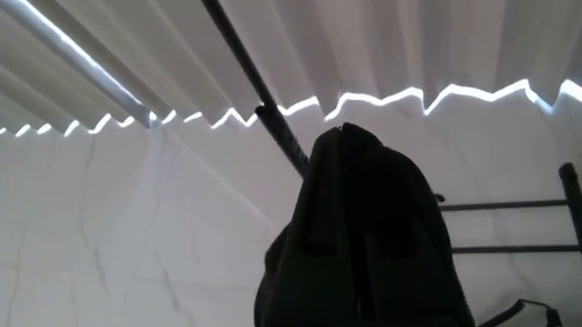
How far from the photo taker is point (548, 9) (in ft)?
3.29

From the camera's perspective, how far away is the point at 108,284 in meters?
1.53

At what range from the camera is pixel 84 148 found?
6.306 ft

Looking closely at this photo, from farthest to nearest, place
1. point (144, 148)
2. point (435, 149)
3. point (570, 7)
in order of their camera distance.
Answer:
point (144, 148)
point (435, 149)
point (570, 7)

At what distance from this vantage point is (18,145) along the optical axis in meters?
2.10

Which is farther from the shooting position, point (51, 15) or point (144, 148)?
point (144, 148)

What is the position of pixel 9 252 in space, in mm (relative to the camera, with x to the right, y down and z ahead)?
(-1297, 411, 1781)

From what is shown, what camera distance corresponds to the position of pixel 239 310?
4.292 feet

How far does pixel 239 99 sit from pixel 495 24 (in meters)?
0.99

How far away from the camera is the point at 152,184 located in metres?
1.68

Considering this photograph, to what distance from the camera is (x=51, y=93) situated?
177.1 centimetres

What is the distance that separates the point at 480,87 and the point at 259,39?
83.2 cm

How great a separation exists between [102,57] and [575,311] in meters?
1.79

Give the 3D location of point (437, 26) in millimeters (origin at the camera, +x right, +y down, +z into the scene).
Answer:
(462, -433, 1128)

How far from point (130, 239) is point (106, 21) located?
867 millimetres

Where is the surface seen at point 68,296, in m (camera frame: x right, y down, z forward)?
(-0.903, 0.544, 1.563)

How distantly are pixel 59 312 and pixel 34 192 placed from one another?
679 mm

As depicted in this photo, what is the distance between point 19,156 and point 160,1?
1461 millimetres

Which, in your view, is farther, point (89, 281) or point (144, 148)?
point (144, 148)

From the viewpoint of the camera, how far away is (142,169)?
1.74 meters

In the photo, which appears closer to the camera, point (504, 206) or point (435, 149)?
point (504, 206)

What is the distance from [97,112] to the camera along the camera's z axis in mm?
1887

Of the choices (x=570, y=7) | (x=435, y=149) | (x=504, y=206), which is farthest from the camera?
(x=435, y=149)
